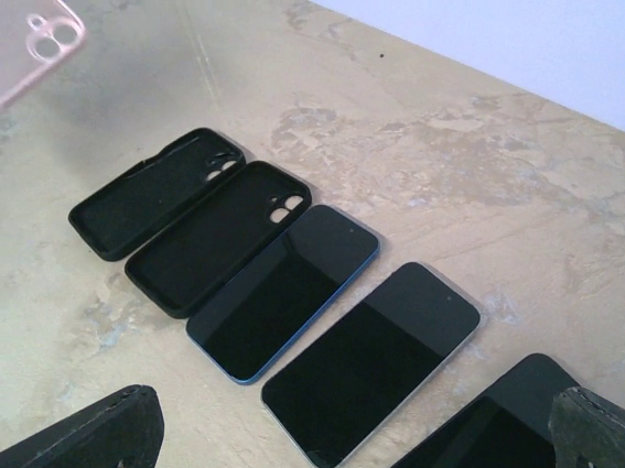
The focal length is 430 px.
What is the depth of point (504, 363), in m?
0.282
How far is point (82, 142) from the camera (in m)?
0.436
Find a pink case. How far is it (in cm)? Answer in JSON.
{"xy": [42, 32], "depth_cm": 32.5}
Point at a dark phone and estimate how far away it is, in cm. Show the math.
Location: (276, 297)
Edge pixels: (214, 358), (351, 221)
Apparent span = √((351 - 214)² + (358 - 221)²) = 194 px
Real span ≈ 14.4 cm
Depth = focal length × real span / apparent span = 430 × 14.4 / 194 = 31.9 cm
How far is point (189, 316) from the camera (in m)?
0.314
